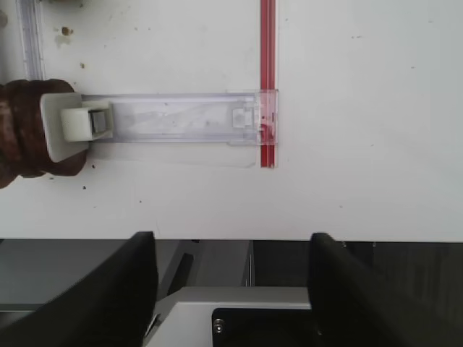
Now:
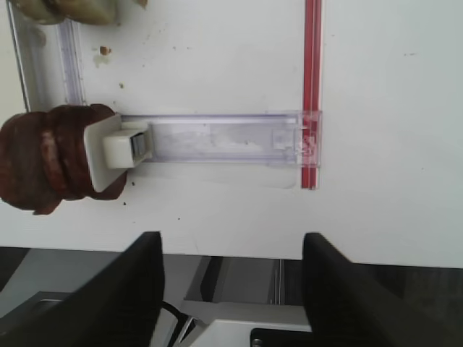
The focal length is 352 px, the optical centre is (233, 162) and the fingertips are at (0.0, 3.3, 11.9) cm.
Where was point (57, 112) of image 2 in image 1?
[14, 84]
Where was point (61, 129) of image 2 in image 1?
[17, 99]
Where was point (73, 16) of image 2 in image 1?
out of view
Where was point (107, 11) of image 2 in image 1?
out of view
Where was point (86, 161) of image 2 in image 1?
[42, 130]
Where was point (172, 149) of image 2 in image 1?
[134, 129]
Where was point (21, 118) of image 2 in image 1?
out of view
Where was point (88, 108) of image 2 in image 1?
[46, 81]
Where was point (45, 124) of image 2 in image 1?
[1, 95]
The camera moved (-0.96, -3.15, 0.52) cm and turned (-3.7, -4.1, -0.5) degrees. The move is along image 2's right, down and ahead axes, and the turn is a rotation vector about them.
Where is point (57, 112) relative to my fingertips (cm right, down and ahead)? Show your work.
In image 1: (14, 84)
Lens distortion: small
With the camera's turn undone = (14, 84) rotated by (3.7, 4.1, 0.5) degrees = (45, 62)
Disparity in y = 62 - 112 = -50 px
Pixels from centre = 62 - 162 = -100 px
Depth = (focal length * move down - pixels from centre * move ahead) / disparity = (352 * (-3.15) - (-100) * 0.52) / (-50) = (-1108.8 - (-52)) / (-50) = -1056.8 / (-50) = 21.1 cm
Right of the camera = (x - centre x) * depth / focal length = (57 - 233) * 21.1 / 352 = -10.6 cm
Down from the camera = (y - centre y) * depth / focal length = (112 - 162) * 21.1 / 352 = -3.0 cm
Offset = (right, down, depth) - fingertips = (-10.6, -3.0, 21.1) - (0.0, 3.3, 11.9) = (-10.6, -6.3, 9.2) cm
Between the fingers? no
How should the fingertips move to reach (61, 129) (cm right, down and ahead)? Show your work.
In image 1: (17, 99)
Lens distortion: small
With the camera's turn undone = (17, 99) rotated by (3.7, 4.1, 0.5) degrees = (48, 77)
Disparity in y = 77 - 129 = -52 px
Pixels from centre = 77 - 162 = -85 px
Depth = (focal length * move down - pixels from centre * move ahead) / disparity = (352 * (-3.15) - (-85) * 0.52) / (-52) = (-1108.8 - (-44.2)) / (-52) = -1064.6 / (-52) = 20.5 cm
Right of the camera = (x - centre x) * depth / focal length = (61 - 233) * 20.5 / 352 = -10.0 cm
Down from the camera = (y - centre y) * depth / focal length = (129 - 162) * 20.5 / 352 = -1.9 cm
Offset = (right, down, depth) - fingertips = (-10.0, -1.9, 20.5) - (0.0, 3.3, 11.9) = (-10.0, -5.2, 8.6) cm
Between the fingers? no
